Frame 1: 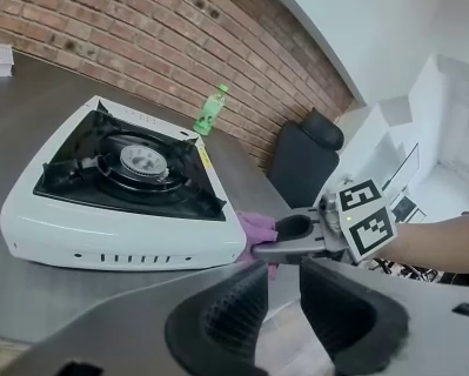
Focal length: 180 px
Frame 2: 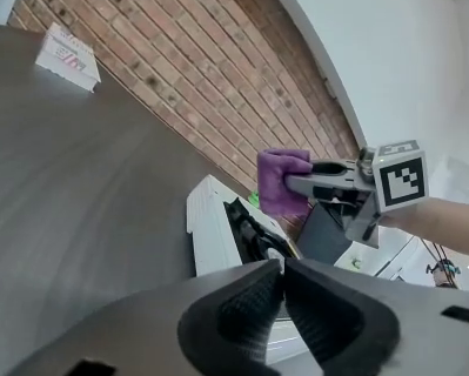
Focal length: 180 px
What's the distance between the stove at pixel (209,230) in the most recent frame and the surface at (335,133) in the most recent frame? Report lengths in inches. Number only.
36.9
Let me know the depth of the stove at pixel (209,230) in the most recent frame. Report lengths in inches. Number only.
10.8
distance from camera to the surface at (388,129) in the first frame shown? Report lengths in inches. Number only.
44.4
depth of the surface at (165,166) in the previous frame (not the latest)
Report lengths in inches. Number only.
10.6
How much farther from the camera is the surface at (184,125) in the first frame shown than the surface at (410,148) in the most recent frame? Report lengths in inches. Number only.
22.3
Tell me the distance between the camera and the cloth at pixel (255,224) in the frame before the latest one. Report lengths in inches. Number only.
9.6
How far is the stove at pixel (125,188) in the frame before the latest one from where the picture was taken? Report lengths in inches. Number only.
7.9
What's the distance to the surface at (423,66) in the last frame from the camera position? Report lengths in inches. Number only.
22.6
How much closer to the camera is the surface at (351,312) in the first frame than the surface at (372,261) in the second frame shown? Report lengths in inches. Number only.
60.2
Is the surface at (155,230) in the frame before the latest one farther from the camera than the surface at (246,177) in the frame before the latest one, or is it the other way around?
surface at (246,177) in the frame before the latest one
